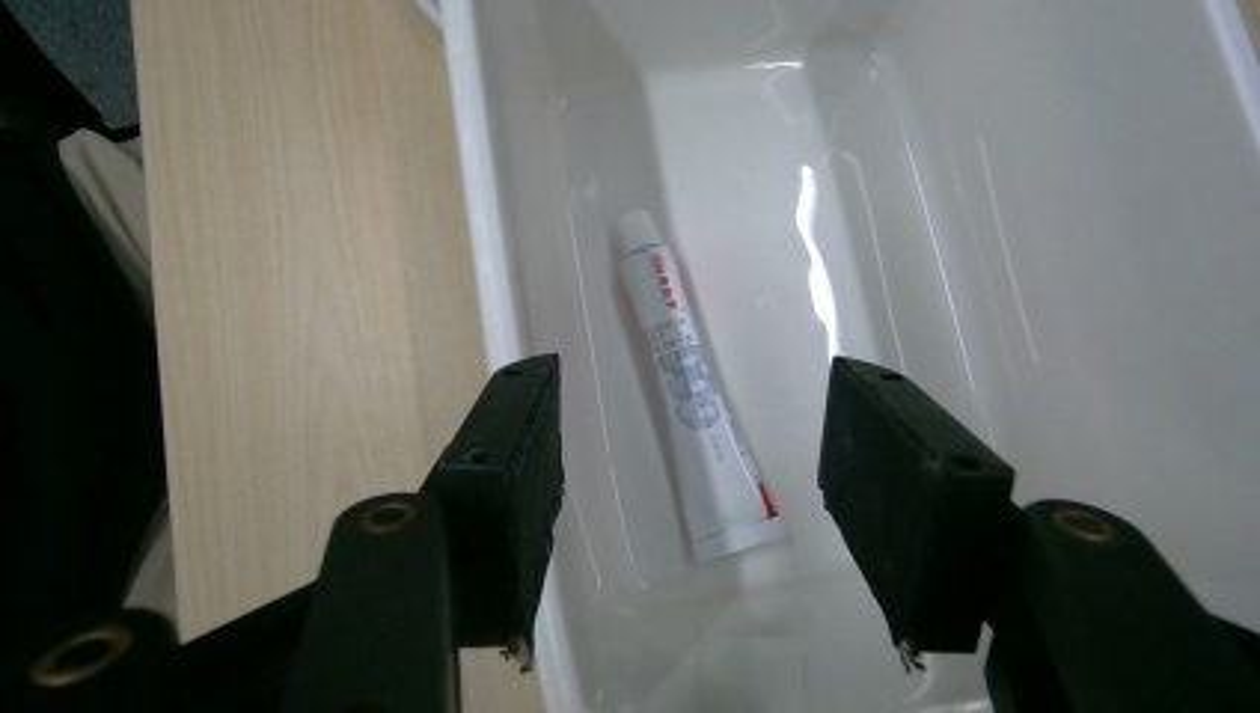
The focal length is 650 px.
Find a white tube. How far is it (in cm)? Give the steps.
Location: (696, 390)
Endpoints: (661, 242), (739, 550)
Apparent span = sqrt((739 - 661)^2 + (550 - 242)^2) = 318 px
Real span ≈ 11.9 cm
Distance = focal length * real span / apparent span = 650 * 11.9 / 318 = 24.3 cm
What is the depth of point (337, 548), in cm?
6.1
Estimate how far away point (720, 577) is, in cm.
24.8
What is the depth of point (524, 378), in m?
0.093
